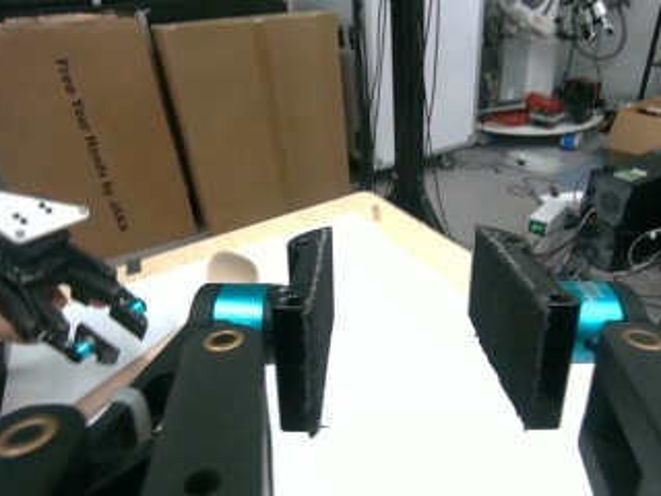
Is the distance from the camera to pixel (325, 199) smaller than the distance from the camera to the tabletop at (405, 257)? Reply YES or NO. NO
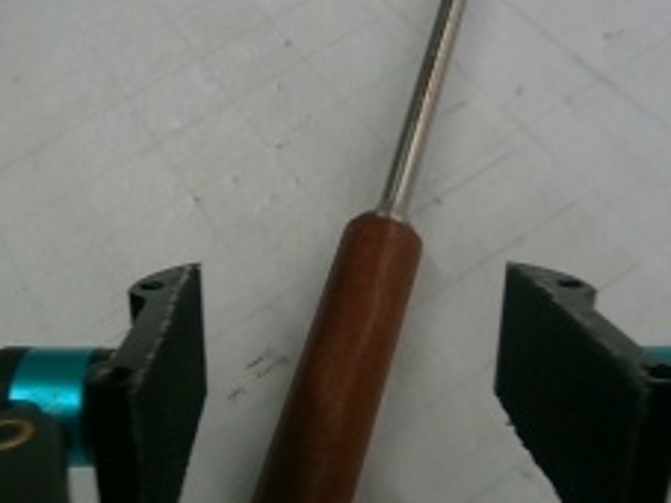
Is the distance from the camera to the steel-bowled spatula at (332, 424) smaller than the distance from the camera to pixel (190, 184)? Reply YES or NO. YES
